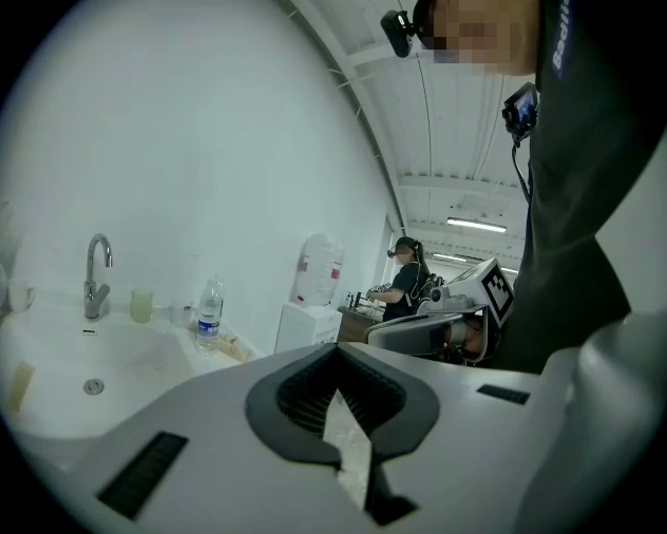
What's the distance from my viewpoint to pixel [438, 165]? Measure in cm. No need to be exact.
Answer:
187
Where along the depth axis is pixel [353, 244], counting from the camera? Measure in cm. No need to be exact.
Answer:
173
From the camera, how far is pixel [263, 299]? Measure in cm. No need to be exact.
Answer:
85
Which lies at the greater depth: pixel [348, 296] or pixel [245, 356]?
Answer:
pixel [348, 296]
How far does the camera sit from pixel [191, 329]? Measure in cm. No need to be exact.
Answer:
45
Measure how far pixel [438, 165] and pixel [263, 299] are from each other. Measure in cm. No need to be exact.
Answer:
277
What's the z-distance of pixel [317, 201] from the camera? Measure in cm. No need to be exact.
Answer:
110
